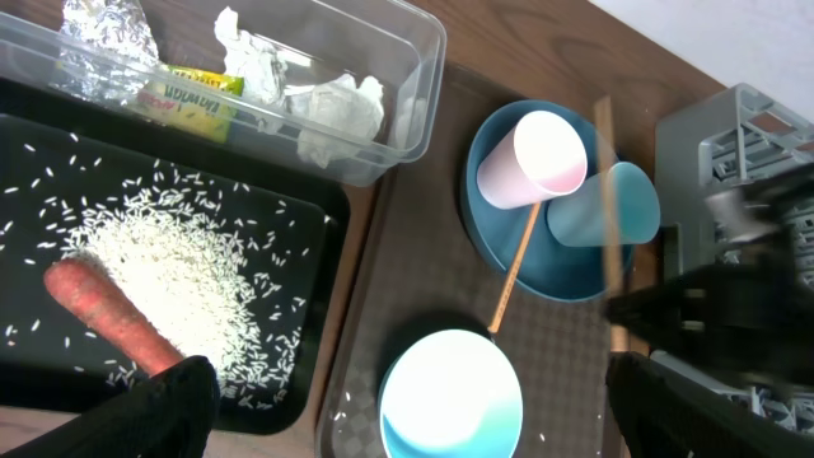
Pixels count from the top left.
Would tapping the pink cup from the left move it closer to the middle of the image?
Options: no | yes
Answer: no
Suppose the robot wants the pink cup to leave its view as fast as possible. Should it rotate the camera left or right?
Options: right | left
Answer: left
